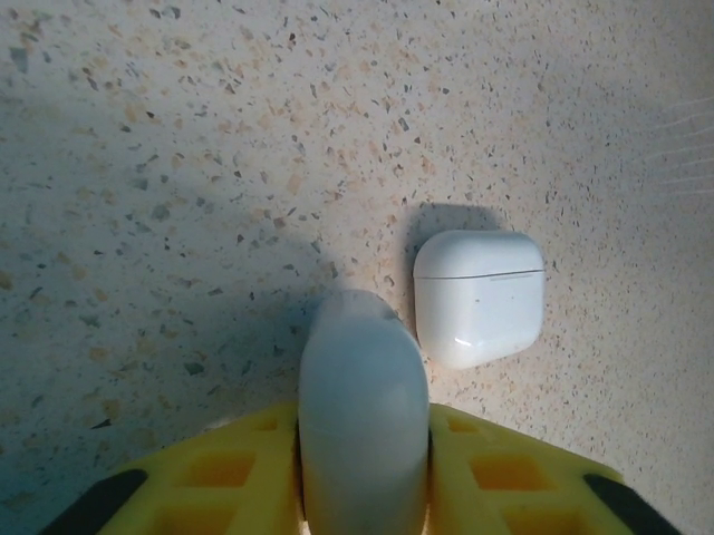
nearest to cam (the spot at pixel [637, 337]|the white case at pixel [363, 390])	the white case at pixel [363, 390]
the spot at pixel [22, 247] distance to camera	0.078 meters
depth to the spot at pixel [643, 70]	0.300 meters
